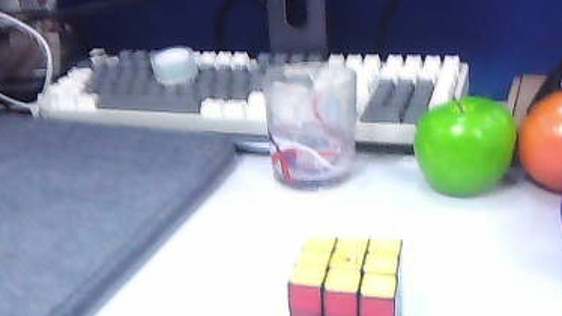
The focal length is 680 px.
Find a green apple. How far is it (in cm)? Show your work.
Location: (466, 137)
Opposite edges: (418, 163), (516, 130)
Span in the image = sqrt((516 - 418)**2 + (163 - 130)**2) = 103 px
Physical span ~ 7.8 cm
Distance = focal length * physical span / span in the image = 680 * 7.8 / 103 = 51.5 cm
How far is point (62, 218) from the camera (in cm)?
51.0
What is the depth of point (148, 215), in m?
0.507
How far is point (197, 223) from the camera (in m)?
0.538
